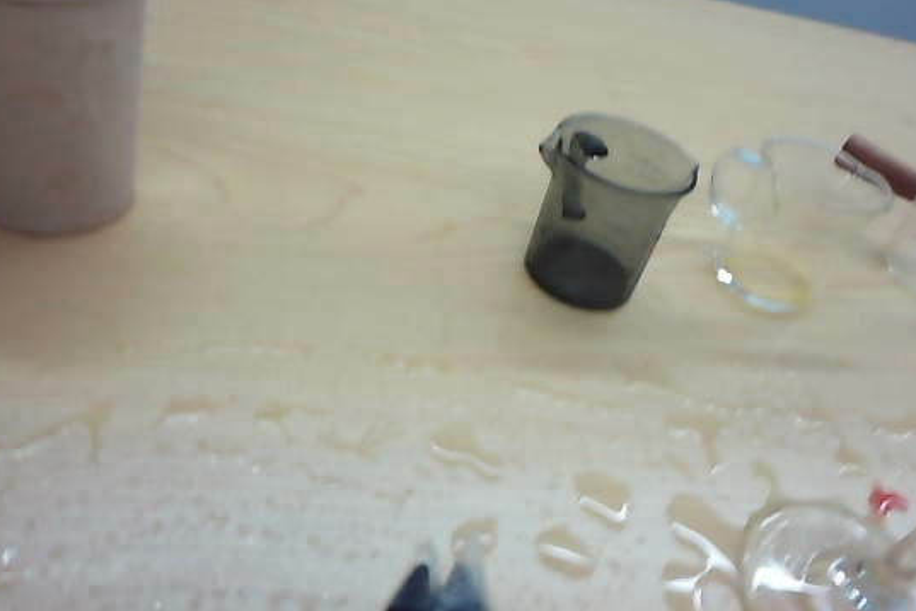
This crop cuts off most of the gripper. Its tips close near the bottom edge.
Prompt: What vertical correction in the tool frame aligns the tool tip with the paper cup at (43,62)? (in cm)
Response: 2.7 cm up

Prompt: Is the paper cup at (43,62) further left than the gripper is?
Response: Yes

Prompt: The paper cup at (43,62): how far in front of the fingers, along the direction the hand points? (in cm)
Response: 16.5 cm

